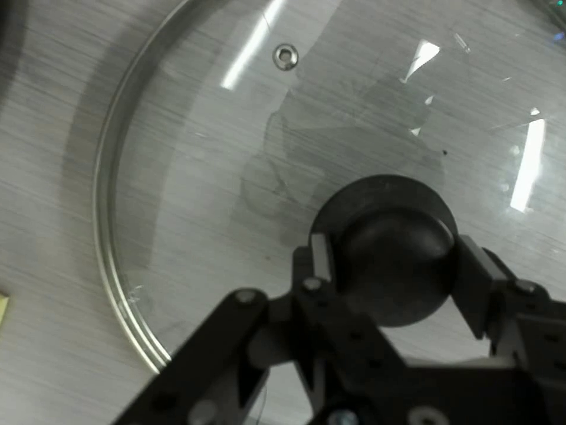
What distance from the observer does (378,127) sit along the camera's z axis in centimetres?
20.7

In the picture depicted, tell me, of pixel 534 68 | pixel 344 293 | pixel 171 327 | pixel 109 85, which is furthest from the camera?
pixel 171 327

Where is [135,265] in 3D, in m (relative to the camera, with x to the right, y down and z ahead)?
(-0.078, 0.028, 0.236)

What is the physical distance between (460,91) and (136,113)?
0.510ft

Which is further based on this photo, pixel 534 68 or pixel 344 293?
pixel 534 68

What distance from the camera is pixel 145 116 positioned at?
215 mm

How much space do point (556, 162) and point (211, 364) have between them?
0.198 m

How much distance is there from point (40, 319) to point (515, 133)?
276 mm

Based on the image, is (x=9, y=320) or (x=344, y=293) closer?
(x=344, y=293)

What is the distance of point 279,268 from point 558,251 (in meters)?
0.146

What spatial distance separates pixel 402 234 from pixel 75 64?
17.7cm

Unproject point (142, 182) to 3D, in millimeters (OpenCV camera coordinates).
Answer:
(-71, -15, 226)

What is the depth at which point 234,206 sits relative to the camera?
0.746 feet

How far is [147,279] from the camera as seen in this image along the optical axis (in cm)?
23.8

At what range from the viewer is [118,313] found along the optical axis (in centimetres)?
22.6

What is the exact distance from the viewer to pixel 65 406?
276mm

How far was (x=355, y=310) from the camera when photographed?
0.164m

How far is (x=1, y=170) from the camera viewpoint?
0.235 meters

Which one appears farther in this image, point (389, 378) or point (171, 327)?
point (171, 327)

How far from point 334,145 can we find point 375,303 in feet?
0.280

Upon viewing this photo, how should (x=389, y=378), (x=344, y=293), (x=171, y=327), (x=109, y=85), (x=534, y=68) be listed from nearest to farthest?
1. (x=389, y=378)
2. (x=344, y=293)
3. (x=534, y=68)
4. (x=109, y=85)
5. (x=171, y=327)

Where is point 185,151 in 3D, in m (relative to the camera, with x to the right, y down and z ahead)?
(-0.049, -0.030, 0.221)

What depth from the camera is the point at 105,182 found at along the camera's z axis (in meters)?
0.212
